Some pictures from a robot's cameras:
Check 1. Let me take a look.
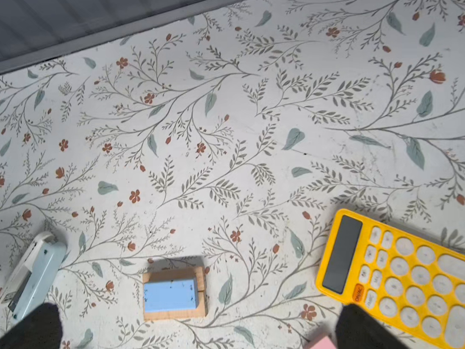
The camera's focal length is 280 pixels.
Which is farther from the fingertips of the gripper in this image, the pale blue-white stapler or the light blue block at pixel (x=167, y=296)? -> the pale blue-white stapler
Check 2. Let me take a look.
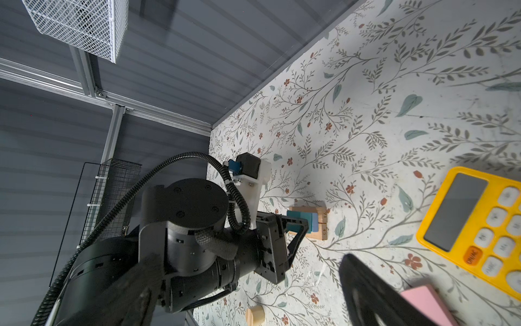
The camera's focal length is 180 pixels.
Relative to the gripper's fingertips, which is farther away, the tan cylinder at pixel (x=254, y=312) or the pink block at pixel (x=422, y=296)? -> the tan cylinder
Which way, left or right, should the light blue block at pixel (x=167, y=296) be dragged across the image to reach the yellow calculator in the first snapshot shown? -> right
